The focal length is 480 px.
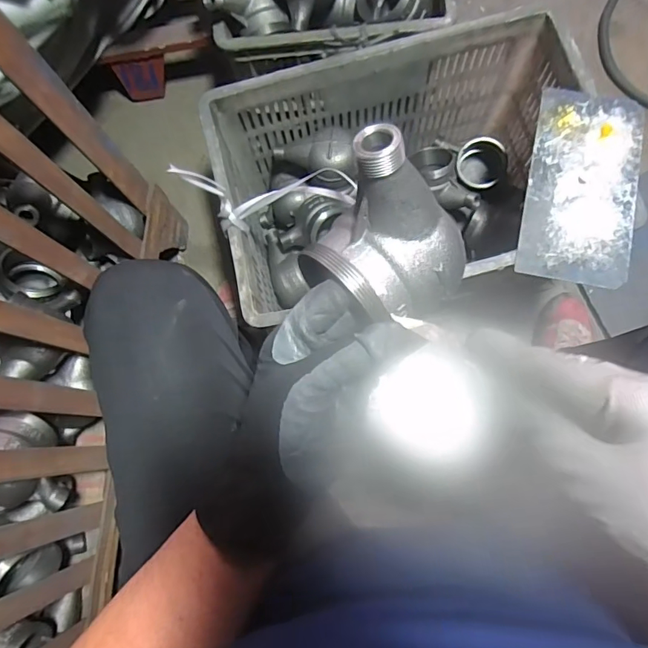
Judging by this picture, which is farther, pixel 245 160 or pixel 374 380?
pixel 245 160

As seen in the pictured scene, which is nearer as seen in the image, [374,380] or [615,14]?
[374,380]

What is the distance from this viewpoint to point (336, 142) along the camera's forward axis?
0.670 m

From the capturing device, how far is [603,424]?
213mm

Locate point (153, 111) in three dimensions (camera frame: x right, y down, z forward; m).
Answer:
(-0.316, -0.395, 0.890)

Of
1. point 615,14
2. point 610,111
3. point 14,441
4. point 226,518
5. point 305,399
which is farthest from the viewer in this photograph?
point 615,14

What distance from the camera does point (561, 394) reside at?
224mm

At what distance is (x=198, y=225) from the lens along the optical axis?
0.836 m

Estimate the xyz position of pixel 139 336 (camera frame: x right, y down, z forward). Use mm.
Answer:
(-138, 9, 360)

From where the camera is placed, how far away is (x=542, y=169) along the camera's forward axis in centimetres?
54.8

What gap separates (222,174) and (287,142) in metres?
0.170

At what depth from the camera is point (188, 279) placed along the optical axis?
1.314ft

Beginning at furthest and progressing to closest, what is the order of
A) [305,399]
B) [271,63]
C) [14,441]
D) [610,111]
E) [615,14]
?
[615,14], [271,63], [610,111], [14,441], [305,399]

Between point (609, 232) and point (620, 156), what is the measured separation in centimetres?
9.3

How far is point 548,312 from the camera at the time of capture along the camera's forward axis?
725 mm

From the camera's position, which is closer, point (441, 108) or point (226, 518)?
point (226, 518)

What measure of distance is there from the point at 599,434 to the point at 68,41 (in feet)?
2.562

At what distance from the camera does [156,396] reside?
1.150ft

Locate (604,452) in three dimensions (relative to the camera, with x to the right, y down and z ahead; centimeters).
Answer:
(12.4, 5.7, 21.3)

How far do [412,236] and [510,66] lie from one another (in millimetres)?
553

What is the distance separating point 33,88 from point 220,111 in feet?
0.764

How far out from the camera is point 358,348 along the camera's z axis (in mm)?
259

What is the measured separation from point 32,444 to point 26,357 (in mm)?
97
